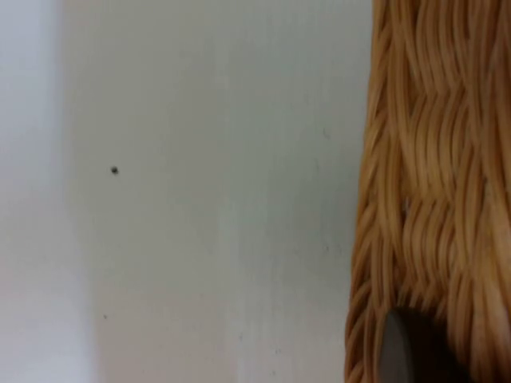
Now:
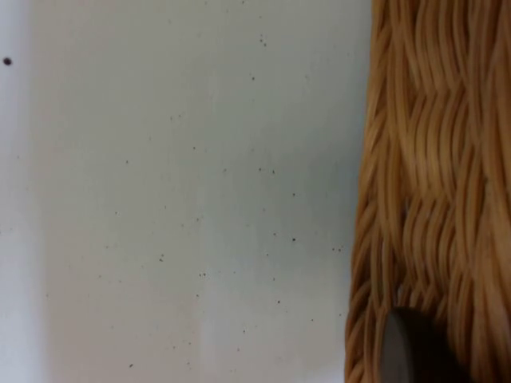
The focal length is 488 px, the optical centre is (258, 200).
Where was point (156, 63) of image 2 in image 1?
[236, 164]
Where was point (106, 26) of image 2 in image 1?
[196, 137]
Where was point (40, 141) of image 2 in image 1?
[142, 237]
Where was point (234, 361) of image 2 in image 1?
out of view
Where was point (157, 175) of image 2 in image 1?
[238, 262]
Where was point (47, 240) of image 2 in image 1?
[145, 324]
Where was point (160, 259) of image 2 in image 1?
[241, 339]
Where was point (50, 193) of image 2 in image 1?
[149, 281]
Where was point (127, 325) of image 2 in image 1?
out of view
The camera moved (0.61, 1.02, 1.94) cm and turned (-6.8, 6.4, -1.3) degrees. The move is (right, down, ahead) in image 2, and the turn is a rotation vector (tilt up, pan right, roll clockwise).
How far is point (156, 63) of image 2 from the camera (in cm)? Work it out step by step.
Match in image 1: (236, 164)
Lens distortion: small
With the camera's turn undone = (236, 164) rotated by (6.8, -6.4, 1.3) degrees = (182, 103)
Disparity in y = 103 - 63 = 40 px
Pixels from centre = 103 - 200 = -97 px
Depth = (focal length × move down - pixels from centre × move ahead) / disparity = (488 × 1.02 - (-97) × 1.94) / 40 = (497.76 - (-188.18)) / 40 = 685.94 / 40 = 17.1 cm
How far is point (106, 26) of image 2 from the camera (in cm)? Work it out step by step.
Match in image 1: (196, 137)
Lens distortion: small
With the camera's turn undone = (196, 137) rotated by (6.8, -6.4, 1.3) degrees = (140, 73)
Disparity in y = 73 - 26 = 47 px
Pixels from centre = 73 - 200 = -127 px
Depth = (focal length × move down - pixels from centre × move ahead) / disparity = (488 × 1.02 - (-127) × 1.94) / 47 = (497.76 - (-246.38)) / 47 = 744.14 / 47 = 15.8 cm
